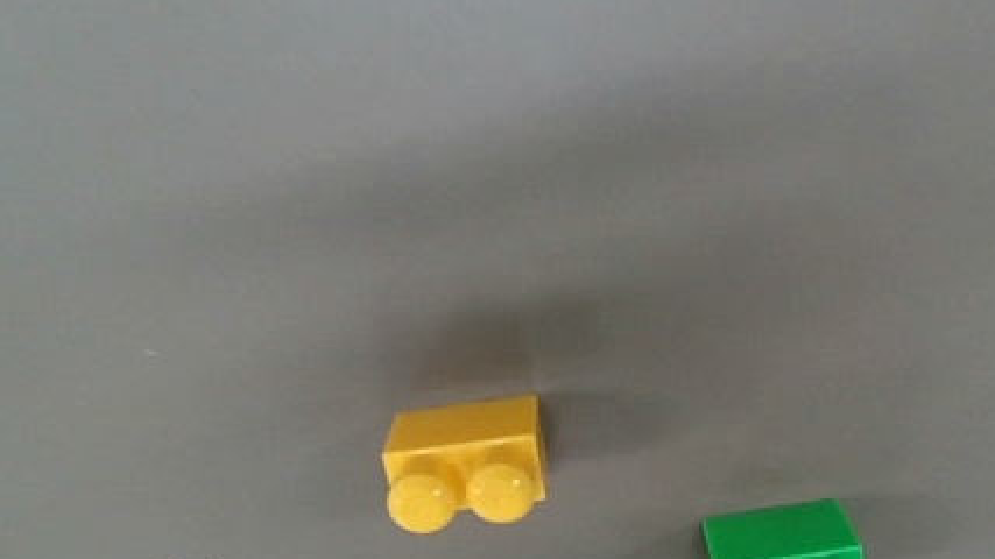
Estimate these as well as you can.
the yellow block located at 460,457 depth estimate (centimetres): 35.9
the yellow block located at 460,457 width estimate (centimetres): 6.3
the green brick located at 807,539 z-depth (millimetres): 390
